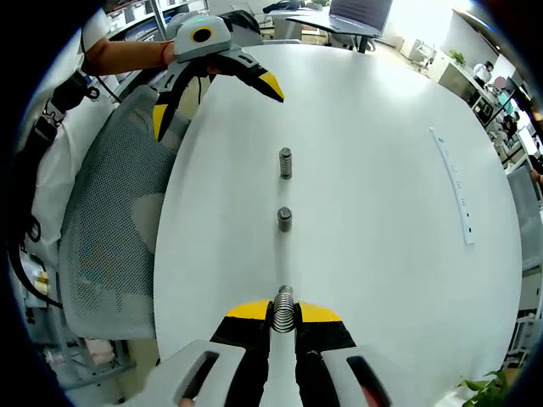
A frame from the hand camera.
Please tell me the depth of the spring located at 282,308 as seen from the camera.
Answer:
The camera is 4 inches from the spring located at 282,308.
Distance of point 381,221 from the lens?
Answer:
About 9 inches.
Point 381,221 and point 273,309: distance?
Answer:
Roughly 8 inches in a straight line.
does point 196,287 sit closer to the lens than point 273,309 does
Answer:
Nope
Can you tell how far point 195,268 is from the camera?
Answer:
Maybe 9 inches.
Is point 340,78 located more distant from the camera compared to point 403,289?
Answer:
Yep
